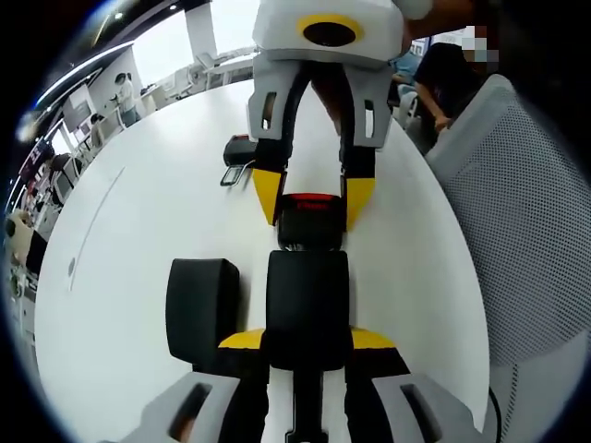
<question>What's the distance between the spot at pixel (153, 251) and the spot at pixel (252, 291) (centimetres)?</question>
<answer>About 12.3 centimetres</answer>
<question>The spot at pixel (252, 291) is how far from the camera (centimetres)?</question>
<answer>About 14.2 centimetres</answer>
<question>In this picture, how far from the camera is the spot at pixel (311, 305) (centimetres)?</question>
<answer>About 10.8 centimetres</answer>
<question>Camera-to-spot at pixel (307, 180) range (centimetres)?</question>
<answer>About 19.9 centimetres</answer>
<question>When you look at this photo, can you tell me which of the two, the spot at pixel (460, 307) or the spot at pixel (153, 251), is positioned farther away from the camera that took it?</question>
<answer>The spot at pixel (153, 251)</answer>
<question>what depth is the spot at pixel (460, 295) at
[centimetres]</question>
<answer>About 12.9 centimetres</answer>
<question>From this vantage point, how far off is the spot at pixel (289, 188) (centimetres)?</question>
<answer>About 19.4 centimetres</answer>
